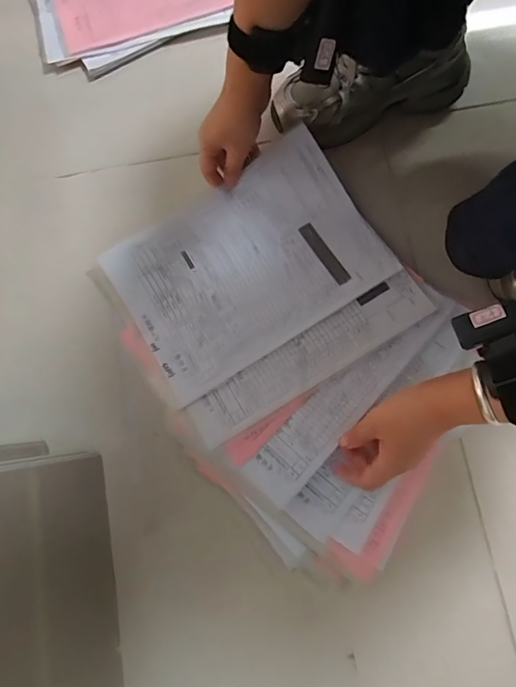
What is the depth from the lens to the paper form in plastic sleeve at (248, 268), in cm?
49.4
